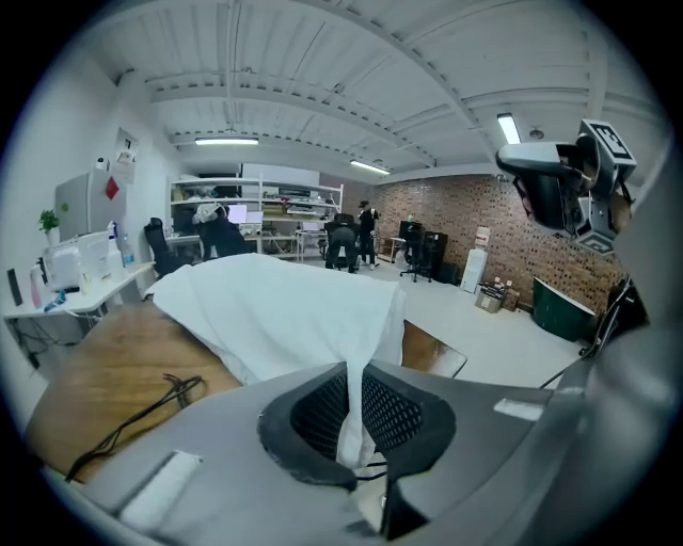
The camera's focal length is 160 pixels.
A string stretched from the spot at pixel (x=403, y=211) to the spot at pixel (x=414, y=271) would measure seven feet.
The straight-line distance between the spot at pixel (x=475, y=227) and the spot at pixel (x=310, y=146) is thirteen feet.
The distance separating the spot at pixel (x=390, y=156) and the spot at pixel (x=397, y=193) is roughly four feet.
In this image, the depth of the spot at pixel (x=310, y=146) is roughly ten feet.
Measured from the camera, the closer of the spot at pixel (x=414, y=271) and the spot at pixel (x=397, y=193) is the spot at pixel (x=414, y=271).
